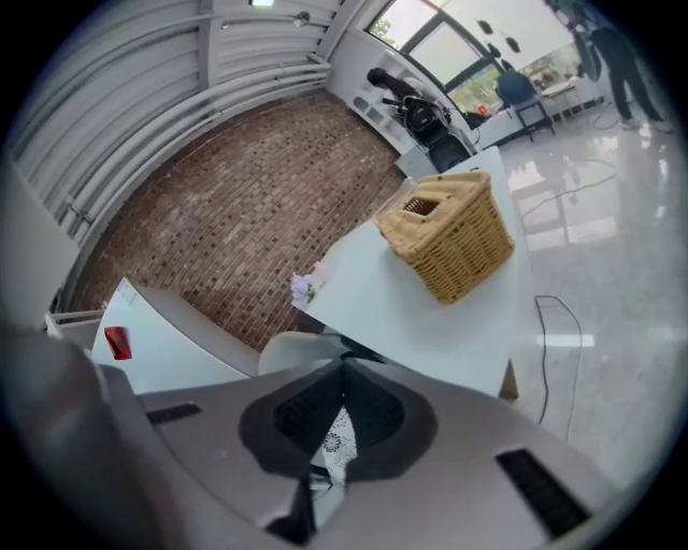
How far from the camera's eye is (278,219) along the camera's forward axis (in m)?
1.35

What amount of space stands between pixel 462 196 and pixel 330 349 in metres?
0.68

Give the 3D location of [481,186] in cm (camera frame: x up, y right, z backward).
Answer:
(9.7, 14.6, -13.1)

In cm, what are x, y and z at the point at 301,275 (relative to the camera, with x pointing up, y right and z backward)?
(1.2, -38.3, -139.6)

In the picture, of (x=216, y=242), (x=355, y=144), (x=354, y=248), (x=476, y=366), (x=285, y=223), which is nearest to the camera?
(x=476, y=366)

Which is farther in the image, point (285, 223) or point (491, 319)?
point (285, 223)

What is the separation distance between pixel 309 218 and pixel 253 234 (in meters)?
0.53

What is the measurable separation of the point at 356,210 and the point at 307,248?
0.74 meters

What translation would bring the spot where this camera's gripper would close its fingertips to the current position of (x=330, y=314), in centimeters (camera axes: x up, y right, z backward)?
(-6.3, -3.9, -38.9)

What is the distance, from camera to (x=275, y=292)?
50.40 inches

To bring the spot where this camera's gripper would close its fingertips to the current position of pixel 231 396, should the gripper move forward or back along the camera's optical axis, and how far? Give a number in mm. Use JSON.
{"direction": "back", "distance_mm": 55}

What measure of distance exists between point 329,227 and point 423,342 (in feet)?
4.97

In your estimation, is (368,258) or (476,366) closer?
(476,366)

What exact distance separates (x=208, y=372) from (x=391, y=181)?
8.878ft

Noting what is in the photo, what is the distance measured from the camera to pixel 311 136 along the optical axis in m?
1.58

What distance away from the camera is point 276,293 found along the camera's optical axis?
128.3 cm

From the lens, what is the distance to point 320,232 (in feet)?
4.99

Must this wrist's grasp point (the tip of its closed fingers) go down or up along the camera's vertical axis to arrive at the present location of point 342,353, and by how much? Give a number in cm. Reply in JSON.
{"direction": "down", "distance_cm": 28.8}

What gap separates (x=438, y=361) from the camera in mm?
163

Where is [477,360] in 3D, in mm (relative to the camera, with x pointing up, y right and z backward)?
(-85, 135, -127)

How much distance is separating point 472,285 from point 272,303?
133.6 centimetres

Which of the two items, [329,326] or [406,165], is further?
[406,165]

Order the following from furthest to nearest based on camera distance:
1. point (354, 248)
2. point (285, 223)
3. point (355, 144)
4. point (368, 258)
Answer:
1. point (355, 144)
2. point (285, 223)
3. point (354, 248)
4. point (368, 258)

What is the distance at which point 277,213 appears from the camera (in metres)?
1.35

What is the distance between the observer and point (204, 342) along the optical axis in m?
0.61

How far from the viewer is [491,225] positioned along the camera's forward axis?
0.480ft

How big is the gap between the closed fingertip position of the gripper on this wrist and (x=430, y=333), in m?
0.15
